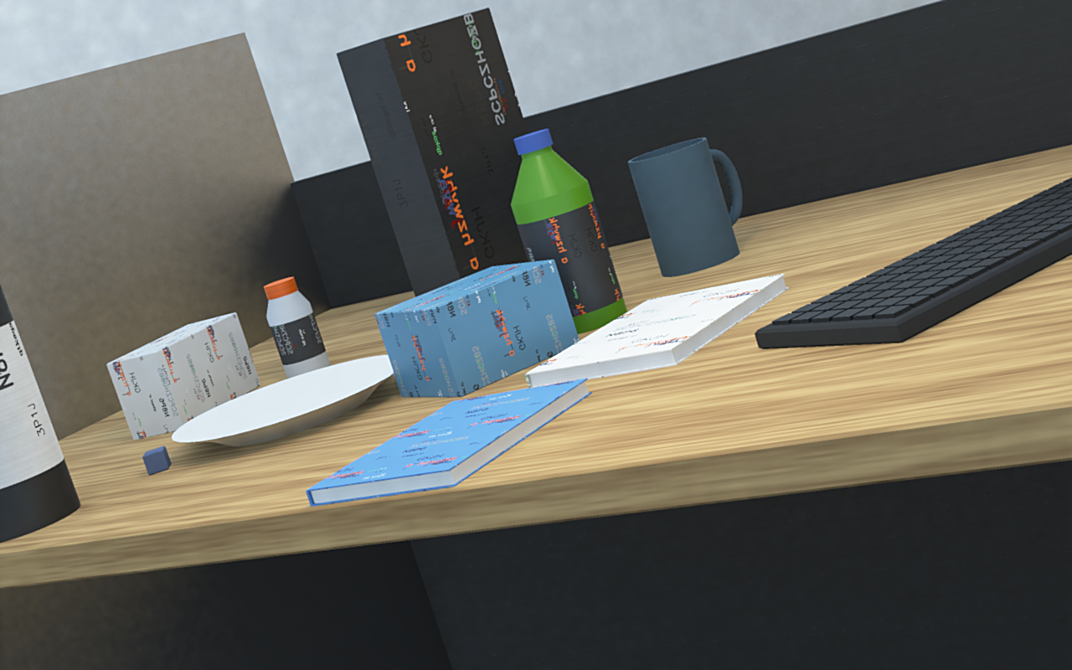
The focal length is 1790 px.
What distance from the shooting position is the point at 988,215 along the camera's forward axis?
4.684 ft

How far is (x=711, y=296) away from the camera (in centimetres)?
138.4

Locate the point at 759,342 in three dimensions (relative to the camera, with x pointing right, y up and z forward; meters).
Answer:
(0.150, -0.005, 1.201)

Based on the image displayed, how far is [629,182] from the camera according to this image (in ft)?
6.233

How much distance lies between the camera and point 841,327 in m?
1.135

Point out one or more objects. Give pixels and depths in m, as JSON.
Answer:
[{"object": "bottle", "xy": [565, 232], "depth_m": 1.458}, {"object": "box", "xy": [442, 144], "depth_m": 1.649}]

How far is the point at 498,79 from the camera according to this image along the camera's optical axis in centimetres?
174.2

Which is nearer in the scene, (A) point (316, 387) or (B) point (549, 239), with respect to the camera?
(B) point (549, 239)

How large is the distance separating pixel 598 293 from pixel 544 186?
0.323 feet

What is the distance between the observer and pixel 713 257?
62.87 inches

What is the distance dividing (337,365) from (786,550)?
611mm

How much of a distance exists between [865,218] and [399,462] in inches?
24.35

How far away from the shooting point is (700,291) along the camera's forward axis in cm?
142.4

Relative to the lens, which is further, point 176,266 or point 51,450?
point 176,266

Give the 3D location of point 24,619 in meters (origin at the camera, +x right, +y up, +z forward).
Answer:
(-0.493, -0.274, 1.724)

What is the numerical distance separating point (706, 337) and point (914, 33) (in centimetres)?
55.7

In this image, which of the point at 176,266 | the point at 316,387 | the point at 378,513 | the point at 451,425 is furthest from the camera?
the point at 176,266

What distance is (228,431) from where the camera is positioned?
150.3 centimetres
